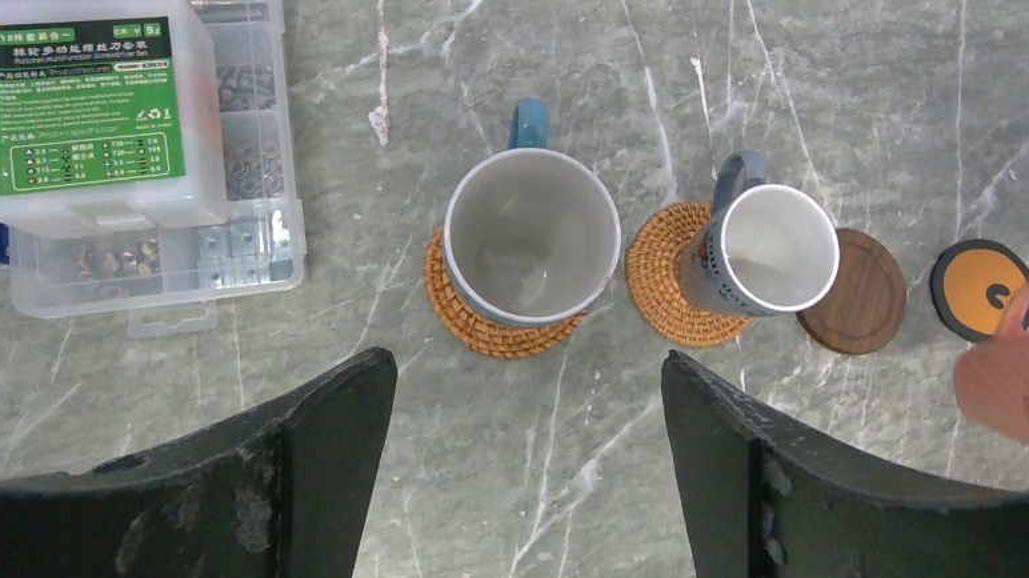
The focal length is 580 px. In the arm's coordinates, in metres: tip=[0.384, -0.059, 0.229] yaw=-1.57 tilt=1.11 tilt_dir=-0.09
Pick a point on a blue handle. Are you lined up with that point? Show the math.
Blue handle: pixel (744, 167)
Going straight down, the gripper lands at: (473, 390)
Error right in the picture ≈ 0.143 m
Error up in the picture ≈ 0.126 m
Picture right, in the arm's axes = (cos(yaw), sin(yaw)) = (cos(-1.57), sin(-1.57)) = (0.001, -1.000)
Picture up, in the arm's axes = (-sin(yaw), cos(yaw)) = (1.000, 0.001)
Move = error right × picture right + error up × picture up = 0.143 × (0.001, -1.000) + 0.126 × (1.000, 0.001) = (0.126, -0.143) m
Target = tip + move = (0.384, -0.059) + (0.126, -0.143) = (0.510, -0.202) m
Length of the move = √(0.126² + (-0.143)²) = 0.191 m
Lined up (within 0.02 m)? 0.191 ≥ 0.02, so no
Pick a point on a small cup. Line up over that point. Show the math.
Small cup: pixel (760, 260)
Going straight down, the gripper lands at: (473, 390)
Error right in the picture ≈ 0.168 m
Error up in the picture ≈ 0.080 m
Picture right, in the arm's axes = (cos(yaw), sin(yaw)) = (cos(-1.57), sin(-1.57)) = (0.001, -1.000)
Picture up, in the arm's axes = (-sin(yaw), cos(yaw)) = (1.000, 0.001)
Move = error right × picture right + error up × picture up = 0.168 × (0.001, -1.000) + 0.080 × (1.000, 0.001) = (0.080, -0.168) m
Target = tip + move = (0.384, -0.059) + (0.080, -0.168) = (0.464, -0.227) m
Length of the move = √(0.080² + (-0.168)²) = 0.186 m
Already lined up (within 0.02 m)? 0.186 ≥ 0.02, so no
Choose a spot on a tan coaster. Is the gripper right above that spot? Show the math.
Tan coaster: pixel (689, 326)
Going straight down, the gripper lands at: (473, 390)
Error right in the picture ≈ 0.140 m
Error up in the picture ≈ 0.044 m
Picture right, in the arm's axes = (cos(yaw), sin(yaw)) = (cos(-1.57), sin(-1.57)) = (0.001, -1.000)
Picture up, in the arm's axes = (-sin(yaw), cos(yaw)) = (1.000, 0.001)
Move = error right × picture right + error up × picture up = 0.140 × (0.001, -1.000) + 0.044 × (1.000, 0.001) = (0.044, -0.140) m
Target = tip + move = (0.384, -0.059) + (0.044, -0.140) = (0.428, -0.199) m
Length of the move = √(0.044² + (-0.140)²) = 0.147 m
Lined up (within 0.02 m)? 0.147 ≥ 0.02, so no
